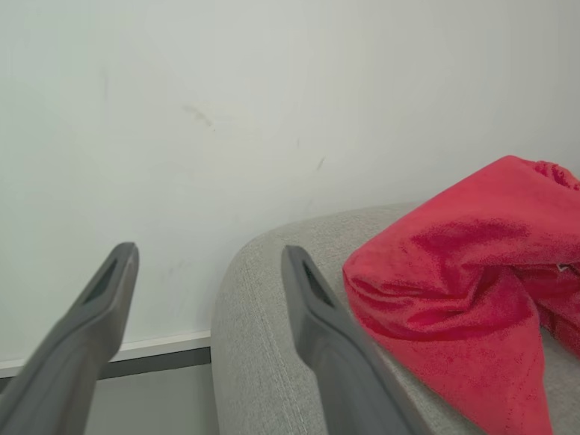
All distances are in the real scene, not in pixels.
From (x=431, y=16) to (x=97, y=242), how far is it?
0.519m

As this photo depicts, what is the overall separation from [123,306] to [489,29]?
575mm

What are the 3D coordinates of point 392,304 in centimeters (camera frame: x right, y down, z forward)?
(5.8, 5.2, 23.1)

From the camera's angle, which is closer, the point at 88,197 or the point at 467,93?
the point at 88,197

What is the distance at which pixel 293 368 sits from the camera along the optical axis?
242 mm

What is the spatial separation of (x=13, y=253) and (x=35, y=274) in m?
0.044

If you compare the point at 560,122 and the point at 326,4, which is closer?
the point at 326,4

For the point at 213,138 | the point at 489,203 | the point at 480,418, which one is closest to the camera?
the point at 480,418

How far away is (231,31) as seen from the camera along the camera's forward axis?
416mm

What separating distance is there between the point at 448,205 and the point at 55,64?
0.410m

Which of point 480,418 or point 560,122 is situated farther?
point 560,122

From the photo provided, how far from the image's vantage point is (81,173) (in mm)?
426

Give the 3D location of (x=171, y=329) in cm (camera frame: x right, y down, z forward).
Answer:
(-20.3, 19.2, 58.5)

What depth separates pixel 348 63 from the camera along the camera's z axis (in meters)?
0.478

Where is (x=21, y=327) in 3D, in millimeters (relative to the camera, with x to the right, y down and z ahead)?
(-426, 176, 494)

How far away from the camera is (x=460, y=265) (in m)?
0.211

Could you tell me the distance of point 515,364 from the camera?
7.64 inches

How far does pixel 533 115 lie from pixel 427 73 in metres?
0.188

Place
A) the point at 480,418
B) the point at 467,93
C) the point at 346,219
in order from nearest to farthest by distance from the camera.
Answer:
1. the point at 480,418
2. the point at 346,219
3. the point at 467,93

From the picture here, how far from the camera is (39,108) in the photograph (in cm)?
37.8

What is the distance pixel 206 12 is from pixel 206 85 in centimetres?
7.7

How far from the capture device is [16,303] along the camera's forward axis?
47.4cm

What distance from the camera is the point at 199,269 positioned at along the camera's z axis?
1.793 feet
